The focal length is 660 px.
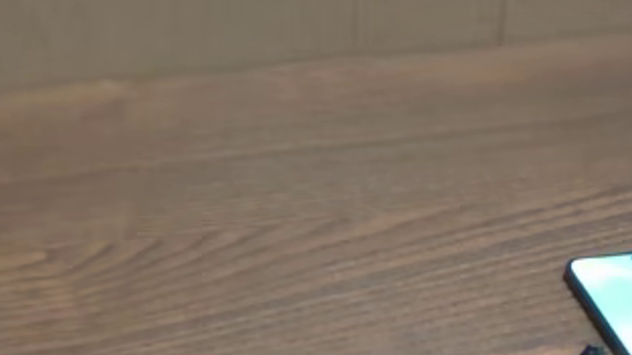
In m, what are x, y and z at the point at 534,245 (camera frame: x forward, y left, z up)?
(0.386, -0.124, -0.038)

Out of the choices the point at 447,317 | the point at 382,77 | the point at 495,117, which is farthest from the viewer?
the point at 382,77

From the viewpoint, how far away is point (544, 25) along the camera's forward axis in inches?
25.83

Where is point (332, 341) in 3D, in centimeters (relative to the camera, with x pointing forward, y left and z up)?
(32.4, -0.7, -8.0)

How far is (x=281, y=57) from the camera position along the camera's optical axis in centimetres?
61.9

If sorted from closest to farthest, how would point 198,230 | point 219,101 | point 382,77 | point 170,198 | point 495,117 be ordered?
point 198,230 < point 170,198 < point 495,117 < point 219,101 < point 382,77

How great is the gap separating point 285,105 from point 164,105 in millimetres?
103

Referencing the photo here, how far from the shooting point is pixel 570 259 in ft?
1.231

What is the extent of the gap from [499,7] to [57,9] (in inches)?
16.19

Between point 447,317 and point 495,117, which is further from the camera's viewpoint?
point 495,117

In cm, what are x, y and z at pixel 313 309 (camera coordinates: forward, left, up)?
(34.3, 0.2, -6.8)

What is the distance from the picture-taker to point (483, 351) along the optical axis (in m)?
0.318

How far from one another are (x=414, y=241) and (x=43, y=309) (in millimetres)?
210

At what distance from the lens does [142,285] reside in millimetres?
358

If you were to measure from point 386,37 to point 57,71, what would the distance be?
0.310 m

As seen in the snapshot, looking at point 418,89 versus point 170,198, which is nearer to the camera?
point 170,198

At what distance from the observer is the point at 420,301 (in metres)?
0.347

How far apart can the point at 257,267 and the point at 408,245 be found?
89 millimetres

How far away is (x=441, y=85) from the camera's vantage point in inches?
22.41

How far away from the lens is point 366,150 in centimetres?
48.0

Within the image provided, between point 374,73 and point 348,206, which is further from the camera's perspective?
point 374,73

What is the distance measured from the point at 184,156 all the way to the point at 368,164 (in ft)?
0.436

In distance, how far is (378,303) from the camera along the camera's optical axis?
13.61 inches
